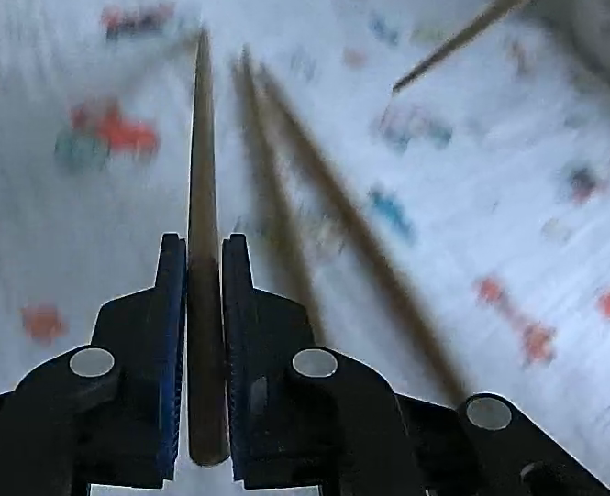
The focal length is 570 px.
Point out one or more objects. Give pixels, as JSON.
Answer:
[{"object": "brown chopstick", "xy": [203, 159]}]

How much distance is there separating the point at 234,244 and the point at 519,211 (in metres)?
0.214

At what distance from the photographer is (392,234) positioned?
244 mm

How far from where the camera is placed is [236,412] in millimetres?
81

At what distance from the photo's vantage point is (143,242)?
19.6cm

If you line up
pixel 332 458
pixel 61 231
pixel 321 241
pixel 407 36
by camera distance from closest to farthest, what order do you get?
pixel 332 458 → pixel 61 231 → pixel 321 241 → pixel 407 36

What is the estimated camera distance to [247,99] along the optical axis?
25.8 centimetres

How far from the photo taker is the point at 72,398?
2.90 inches

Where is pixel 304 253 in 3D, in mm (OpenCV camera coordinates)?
(0, 2, 221)

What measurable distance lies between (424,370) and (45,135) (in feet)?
0.568

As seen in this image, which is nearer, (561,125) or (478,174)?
(478,174)

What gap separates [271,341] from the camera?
9.3 cm

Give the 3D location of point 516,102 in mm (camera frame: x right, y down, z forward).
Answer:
(146, -90, 356)

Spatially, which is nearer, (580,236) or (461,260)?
(461,260)

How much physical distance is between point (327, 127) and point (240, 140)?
1.94 inches

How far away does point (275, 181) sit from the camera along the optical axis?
23.0cm

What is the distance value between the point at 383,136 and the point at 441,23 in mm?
160

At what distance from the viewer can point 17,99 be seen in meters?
0.207
